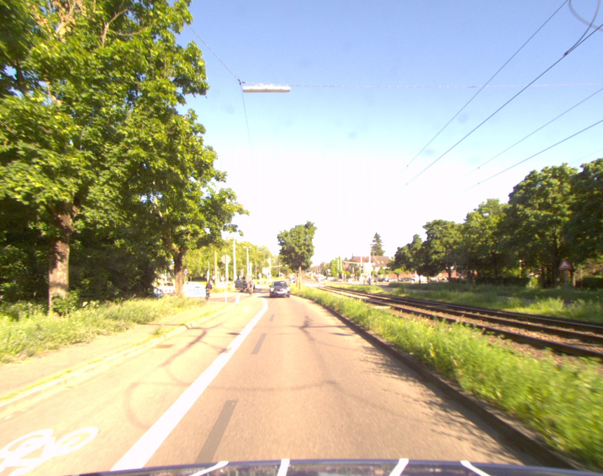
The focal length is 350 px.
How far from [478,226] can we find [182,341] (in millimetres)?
43927

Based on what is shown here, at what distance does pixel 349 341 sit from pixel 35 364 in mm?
7221

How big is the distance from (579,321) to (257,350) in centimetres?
1128

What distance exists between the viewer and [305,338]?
33.0 feet

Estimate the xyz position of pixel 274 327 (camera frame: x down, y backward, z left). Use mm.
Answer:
(3228, -12248, 1006)

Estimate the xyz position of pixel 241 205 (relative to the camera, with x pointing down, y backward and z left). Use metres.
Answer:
(-2.09, -23.87, 4.16)

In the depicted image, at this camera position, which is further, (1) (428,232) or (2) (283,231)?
(1) (428,232)

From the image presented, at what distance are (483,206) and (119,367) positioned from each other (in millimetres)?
51058

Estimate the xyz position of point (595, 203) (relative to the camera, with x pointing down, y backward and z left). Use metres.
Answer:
(-2.35, -27.47, -21.53)

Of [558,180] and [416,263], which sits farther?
[416,263]

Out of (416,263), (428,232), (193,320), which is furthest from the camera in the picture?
(416,263)

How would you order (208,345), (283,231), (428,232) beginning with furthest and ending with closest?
(428,232) → (283,231) → (208,345)

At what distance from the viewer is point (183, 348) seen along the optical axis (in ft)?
28.5

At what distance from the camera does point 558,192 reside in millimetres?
36941

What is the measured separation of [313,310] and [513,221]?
27.7 m

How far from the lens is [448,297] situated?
23.5 metres

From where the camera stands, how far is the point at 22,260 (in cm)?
1268

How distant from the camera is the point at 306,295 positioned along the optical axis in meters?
30.1

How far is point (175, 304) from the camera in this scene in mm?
18414

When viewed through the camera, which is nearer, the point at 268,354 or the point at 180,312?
the point at 268,354

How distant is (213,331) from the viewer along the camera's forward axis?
11574 mm

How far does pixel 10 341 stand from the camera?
22.1 feet

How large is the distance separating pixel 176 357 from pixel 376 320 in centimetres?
604
